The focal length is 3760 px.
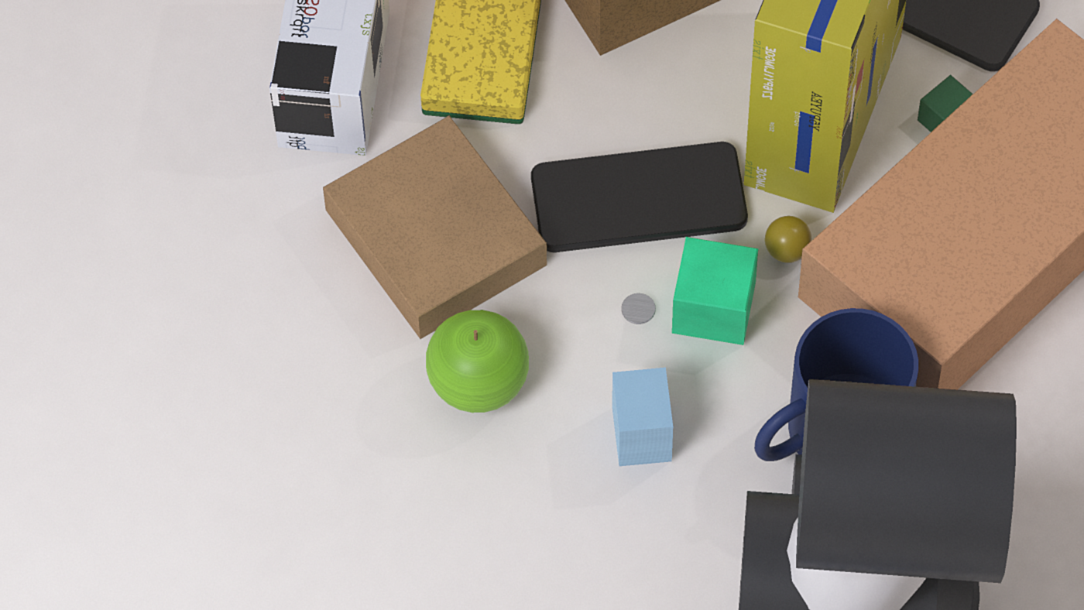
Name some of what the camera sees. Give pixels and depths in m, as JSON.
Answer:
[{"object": "box", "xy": [327, 73], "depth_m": 2.542}]

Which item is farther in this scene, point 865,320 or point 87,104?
point 87,104

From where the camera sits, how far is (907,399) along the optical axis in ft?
6.734

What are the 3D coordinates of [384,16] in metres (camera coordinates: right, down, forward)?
(-0.110, -0.202, 2.630)

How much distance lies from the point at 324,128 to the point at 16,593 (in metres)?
0.386

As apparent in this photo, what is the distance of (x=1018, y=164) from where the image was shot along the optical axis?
2513mm

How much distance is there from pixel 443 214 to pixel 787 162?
0.771 feet

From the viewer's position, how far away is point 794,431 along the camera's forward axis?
8.122 ft

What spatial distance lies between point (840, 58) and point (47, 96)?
582 mm

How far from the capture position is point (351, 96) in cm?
253.5

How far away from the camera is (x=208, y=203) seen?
2587mm

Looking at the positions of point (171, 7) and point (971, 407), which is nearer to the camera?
point (971, 407)

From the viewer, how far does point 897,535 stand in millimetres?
2033

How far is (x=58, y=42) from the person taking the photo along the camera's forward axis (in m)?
2.651

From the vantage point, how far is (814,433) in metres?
2.034

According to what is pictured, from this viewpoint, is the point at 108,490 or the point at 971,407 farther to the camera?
the point at 108,490

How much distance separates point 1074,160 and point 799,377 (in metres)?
0.258

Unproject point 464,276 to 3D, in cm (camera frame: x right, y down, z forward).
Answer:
(-5.2, -1.9, 251.9)
